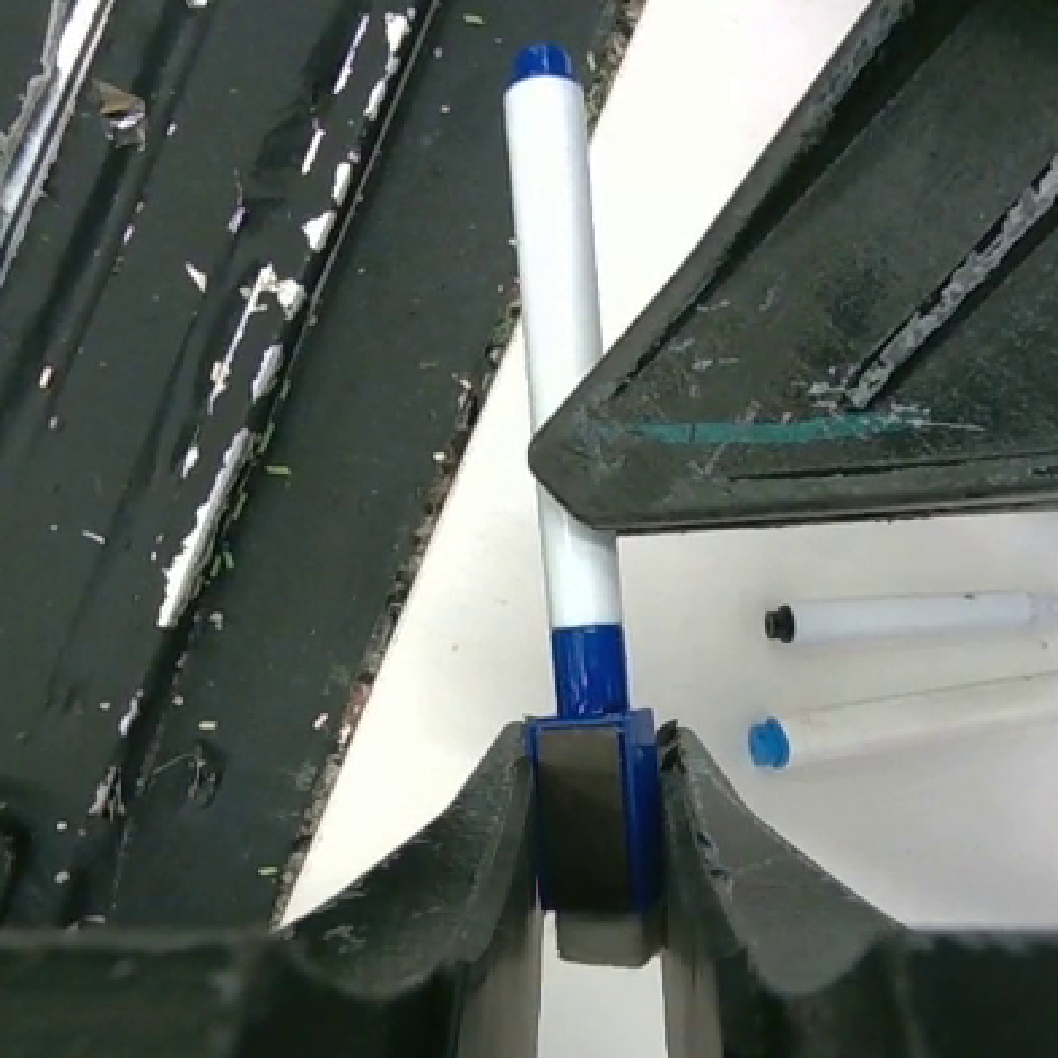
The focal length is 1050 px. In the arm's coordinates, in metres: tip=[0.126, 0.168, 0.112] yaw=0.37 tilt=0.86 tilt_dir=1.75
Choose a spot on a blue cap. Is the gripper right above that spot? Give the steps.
Blue cap: at (768, 744)
Spot straight below the gripper: (510, 669)
Error right in the image: about 0.062 m
Error up in the image: about -0.020 m
Image right, in the arm's axes = (cos(yaw), sin(yaw)) = (cos(0.37), sin(0.37)) = (0.932, 0.362)
Image up, in the arm's axes = (-sin(yaw), cos(yaw)) = (-0.362, 0.932)
Move = error right * image right + error up * image up = 0.062 * (0.932, 0.362) + (-0.020) * (-0.362, 0.932) = (0.065, 0.004) m
New position = tip + move = (0.126, 0.168) + (0.065, 0.004) = (0.191, 0.172) m
Distance to move = sqrt(0.065^2 + 0.004^2) = 0.065 m
Lined up (within 0.02 m)? 0.065 >= 0.02, so no
